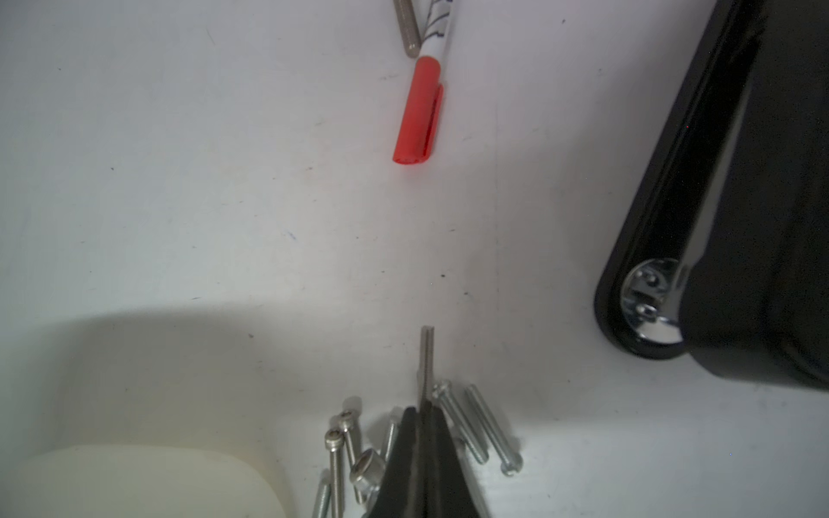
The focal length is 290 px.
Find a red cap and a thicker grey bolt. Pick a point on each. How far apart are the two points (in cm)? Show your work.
Red cap: pixel (419, 124), depth ~ 12.1 cm
Thicker grey bolt: pixel (444, 396), depth ~ 12.0 cm
Difference across the image ~ 10.5 cm
Depth difference = 12.1 - 12.0 = 0.1 cm
Distance = sqrt(difference across the image**2 + depth difference**2) = sqrt(10.5**2 + 0.1**2) = 10.5 cm
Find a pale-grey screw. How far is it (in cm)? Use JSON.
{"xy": [335, 439], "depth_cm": 12.3}
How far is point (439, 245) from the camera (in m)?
0.126
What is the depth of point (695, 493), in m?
0.109
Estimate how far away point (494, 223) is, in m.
0.124
